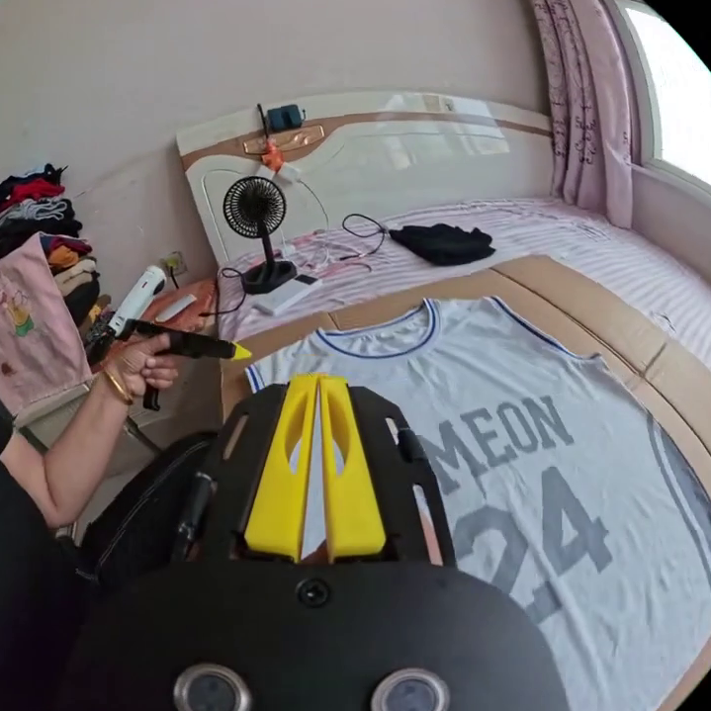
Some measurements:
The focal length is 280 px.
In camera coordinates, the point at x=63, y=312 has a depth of 70.7 cm.
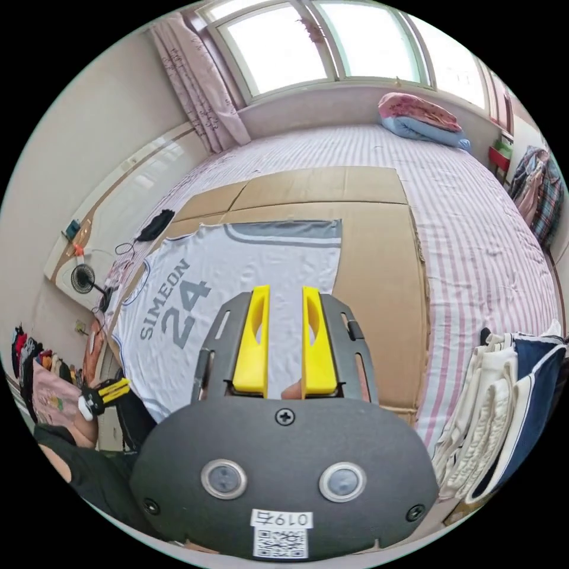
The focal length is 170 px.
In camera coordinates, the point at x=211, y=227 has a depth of 71.8 cm.
